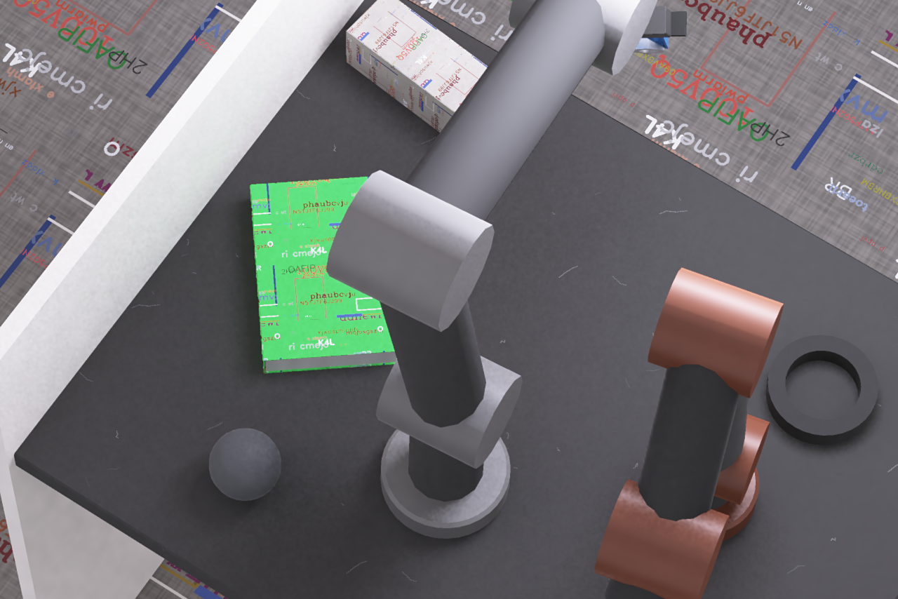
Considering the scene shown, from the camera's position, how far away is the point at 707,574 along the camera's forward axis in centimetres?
325.2

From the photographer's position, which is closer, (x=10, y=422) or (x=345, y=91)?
(x=10, y=422)

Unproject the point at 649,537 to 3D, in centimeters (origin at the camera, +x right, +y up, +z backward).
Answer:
(16.9, -20.1, -322.7)

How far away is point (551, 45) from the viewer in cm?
335.2

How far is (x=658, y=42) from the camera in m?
3.683

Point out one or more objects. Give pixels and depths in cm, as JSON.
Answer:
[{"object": "book", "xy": [302, 286], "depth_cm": 385.6}]

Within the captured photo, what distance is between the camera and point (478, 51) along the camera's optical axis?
158.05 inches

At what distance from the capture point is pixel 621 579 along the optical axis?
325.6 cm

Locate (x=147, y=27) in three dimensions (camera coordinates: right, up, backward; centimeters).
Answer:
(-38.0, 34.4, -482.8)

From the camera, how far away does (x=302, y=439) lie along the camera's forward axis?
381.7 centimetres

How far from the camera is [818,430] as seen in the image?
149.90 inches

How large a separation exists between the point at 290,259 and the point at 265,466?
0.244 meters

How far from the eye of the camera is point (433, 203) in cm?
314.0

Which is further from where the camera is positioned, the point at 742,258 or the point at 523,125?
the point at 742,258

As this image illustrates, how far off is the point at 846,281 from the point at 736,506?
0.963 ft

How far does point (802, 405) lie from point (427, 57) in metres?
0.525

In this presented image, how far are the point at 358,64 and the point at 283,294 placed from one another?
285 mm
